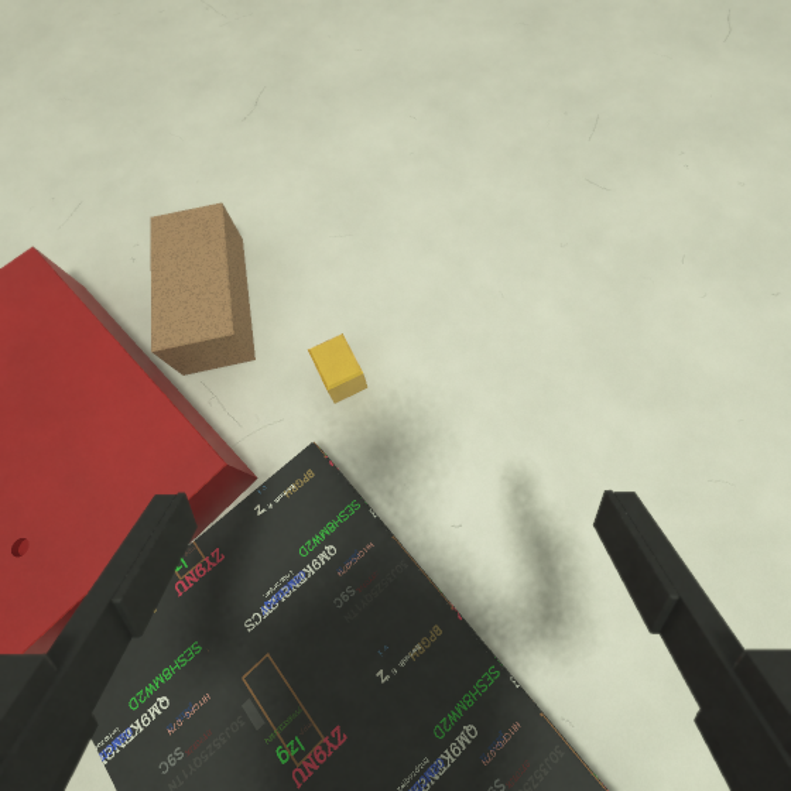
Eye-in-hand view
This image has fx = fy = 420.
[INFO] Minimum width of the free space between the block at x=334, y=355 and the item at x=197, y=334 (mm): 36
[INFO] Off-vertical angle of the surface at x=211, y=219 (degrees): 90
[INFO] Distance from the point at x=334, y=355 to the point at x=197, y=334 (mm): 70
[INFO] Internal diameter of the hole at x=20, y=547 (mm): 8
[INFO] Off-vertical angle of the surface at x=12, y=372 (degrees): 90
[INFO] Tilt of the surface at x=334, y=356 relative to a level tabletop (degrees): 0
